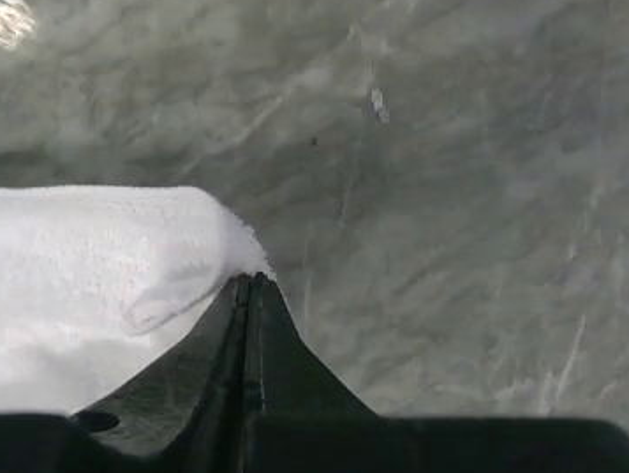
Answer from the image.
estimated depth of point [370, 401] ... 228 millimetres
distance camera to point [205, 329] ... 112 millimetres
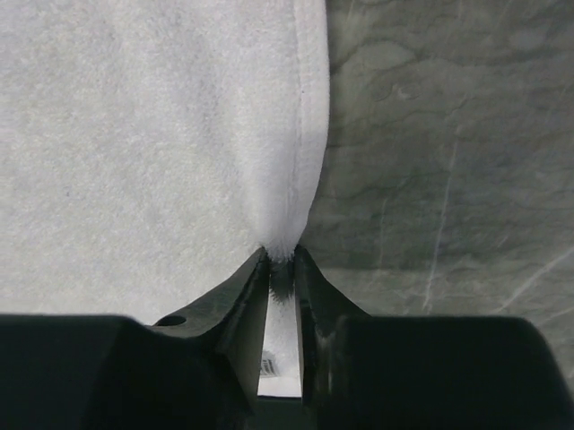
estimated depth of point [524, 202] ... 128 millimetres
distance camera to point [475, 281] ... 152 millimetres
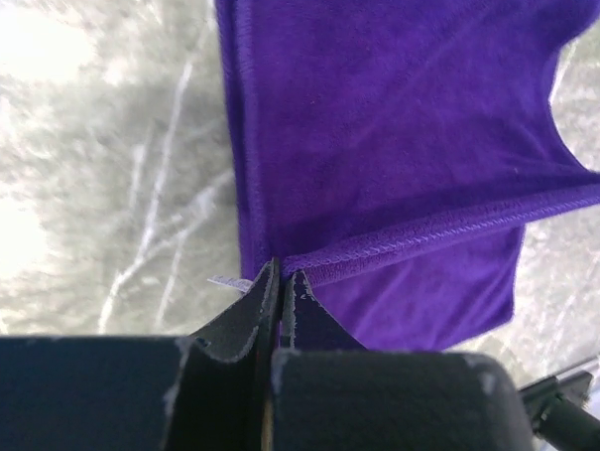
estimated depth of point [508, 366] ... 451 millimetres
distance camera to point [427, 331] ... 343 millimetres
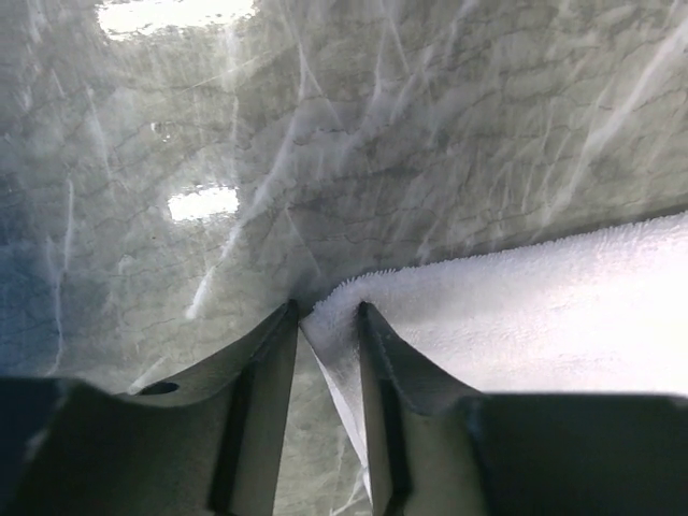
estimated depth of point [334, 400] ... 176 millimetres
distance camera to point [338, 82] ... 112 millimetres
